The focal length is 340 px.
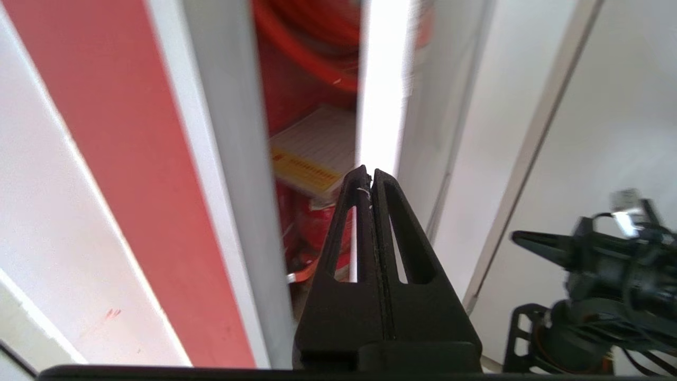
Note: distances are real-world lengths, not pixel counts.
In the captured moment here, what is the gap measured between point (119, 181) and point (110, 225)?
90 millimetres

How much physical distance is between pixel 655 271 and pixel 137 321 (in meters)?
0.586

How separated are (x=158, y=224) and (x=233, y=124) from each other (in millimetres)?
155

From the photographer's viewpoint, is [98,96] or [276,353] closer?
[98,96]

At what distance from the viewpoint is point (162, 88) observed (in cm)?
19.7

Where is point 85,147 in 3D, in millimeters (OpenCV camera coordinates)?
(-219, -40, 296)

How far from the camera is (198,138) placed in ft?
0.659

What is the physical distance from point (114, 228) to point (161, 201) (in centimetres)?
12.9

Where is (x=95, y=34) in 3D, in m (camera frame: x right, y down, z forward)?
(-0.147, -0.096, 0.206)

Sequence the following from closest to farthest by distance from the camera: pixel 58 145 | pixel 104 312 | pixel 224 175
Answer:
pixel 224 175 < pixel 58 145 < pixel 104 312

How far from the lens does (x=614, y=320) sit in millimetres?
390

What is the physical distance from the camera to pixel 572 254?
15.34 inches

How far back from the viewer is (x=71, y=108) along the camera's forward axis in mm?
271

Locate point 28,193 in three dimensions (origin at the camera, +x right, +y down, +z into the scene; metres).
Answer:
(-0.267, 0.001, 0.294)

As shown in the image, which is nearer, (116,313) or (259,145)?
(259,145)

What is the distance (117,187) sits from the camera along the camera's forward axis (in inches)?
12.01

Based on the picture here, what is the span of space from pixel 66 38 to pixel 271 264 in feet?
0.685

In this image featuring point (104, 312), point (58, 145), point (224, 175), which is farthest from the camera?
point (104, 312)

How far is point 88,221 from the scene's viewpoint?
1.114ft

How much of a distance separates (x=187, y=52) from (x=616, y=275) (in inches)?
17.99

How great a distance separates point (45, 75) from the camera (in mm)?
265

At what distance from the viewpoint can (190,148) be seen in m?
0.214

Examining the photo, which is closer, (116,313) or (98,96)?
(98,96)
